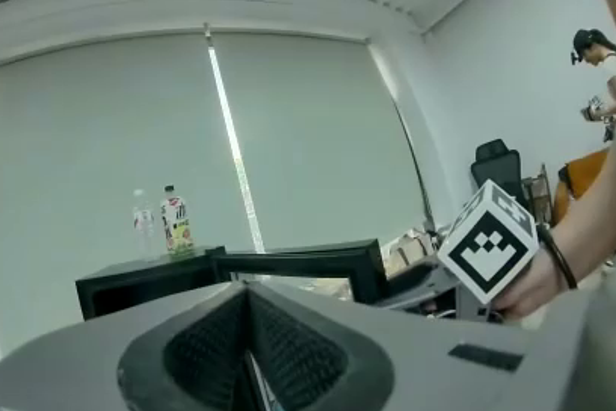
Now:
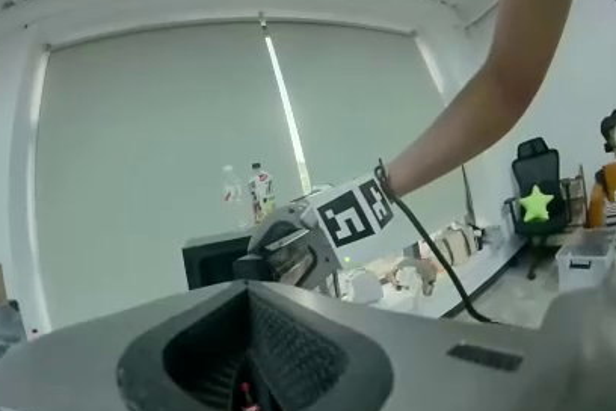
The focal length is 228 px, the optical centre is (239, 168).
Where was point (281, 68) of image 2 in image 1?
[224, 81]
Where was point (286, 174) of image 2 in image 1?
[224, 187]
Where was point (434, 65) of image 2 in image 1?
[388, 73]
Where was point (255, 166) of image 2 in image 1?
[168, 189]
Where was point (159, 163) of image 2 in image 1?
[94, 183]
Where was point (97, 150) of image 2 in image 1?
[35, 169]
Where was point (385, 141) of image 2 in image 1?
[332, 152]
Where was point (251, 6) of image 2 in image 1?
[195, 17]
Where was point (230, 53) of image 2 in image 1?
[171, 66]
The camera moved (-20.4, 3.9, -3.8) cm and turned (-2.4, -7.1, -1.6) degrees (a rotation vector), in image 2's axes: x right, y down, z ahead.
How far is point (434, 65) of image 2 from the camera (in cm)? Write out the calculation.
Match in image 1: (388, 73)
Lens distortion: too large to triangulate
Depth ≈ 180.8 cm
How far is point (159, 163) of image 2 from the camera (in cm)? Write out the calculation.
Match in image 1: (94, 183)
Lens distortion: too large to triangulate
Depth ≈ 133.6 cm
